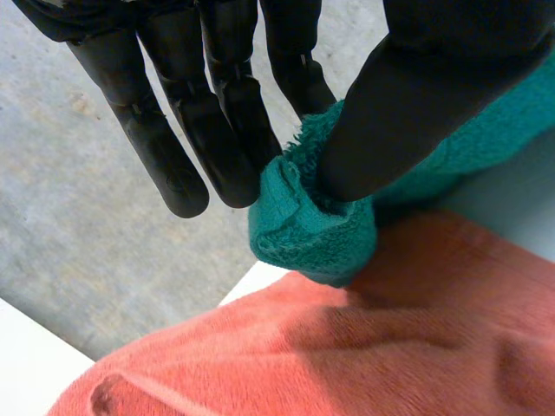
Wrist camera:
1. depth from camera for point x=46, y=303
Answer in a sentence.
From where the picture was taken, point x=46, y=303 is about 576 millimeters away.
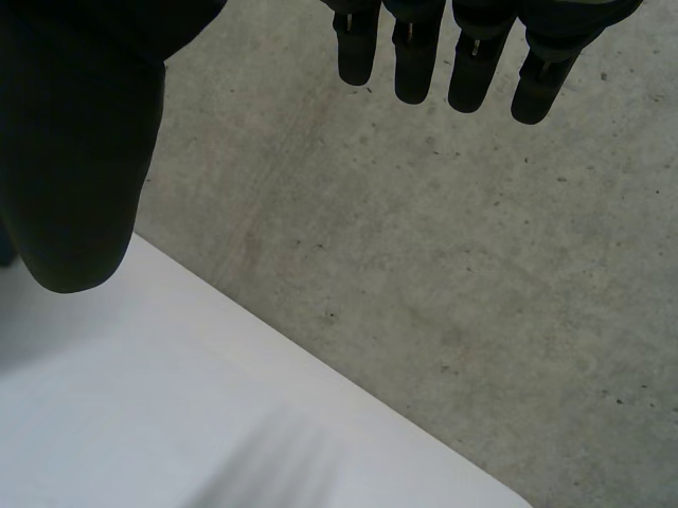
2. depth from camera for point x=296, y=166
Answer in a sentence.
From where the picture was taken, point x=296, y=166 is about 705 millimeters away.
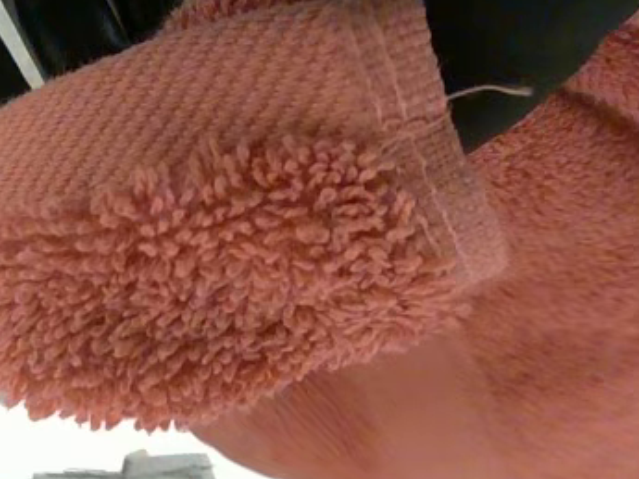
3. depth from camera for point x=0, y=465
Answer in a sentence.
From where the picture was taken, point x=0, y=465 is about 513 millimeters away.
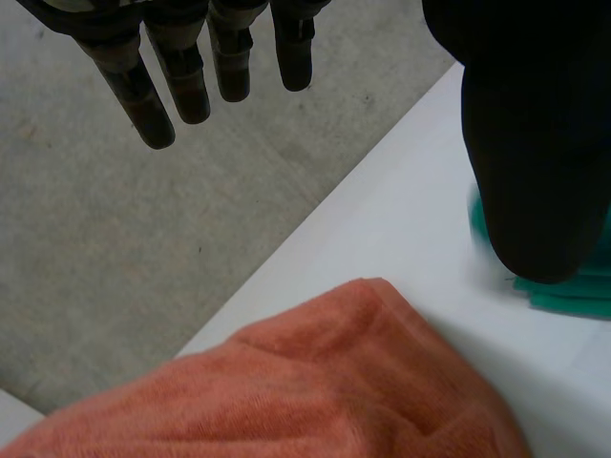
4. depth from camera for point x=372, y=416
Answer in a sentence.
From where the picture was taken, point x=372, y=416 is about 204 millimeters away.
